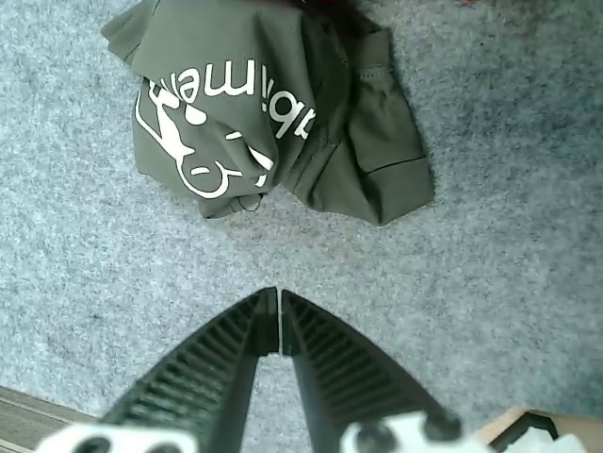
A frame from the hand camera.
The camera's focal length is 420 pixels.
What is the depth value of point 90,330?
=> 301mm
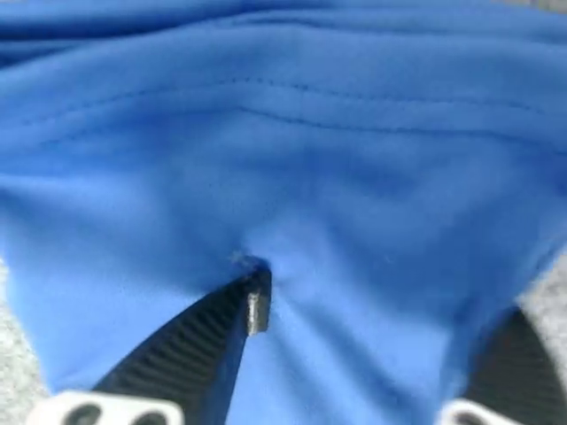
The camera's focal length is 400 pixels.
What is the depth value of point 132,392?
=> 80mm
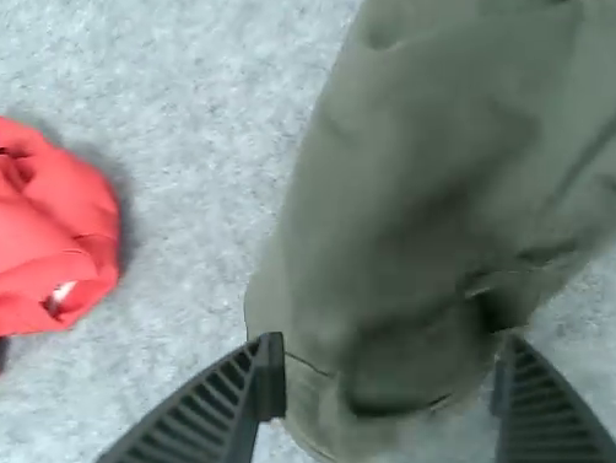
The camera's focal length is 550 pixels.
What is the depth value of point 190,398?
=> 104mm
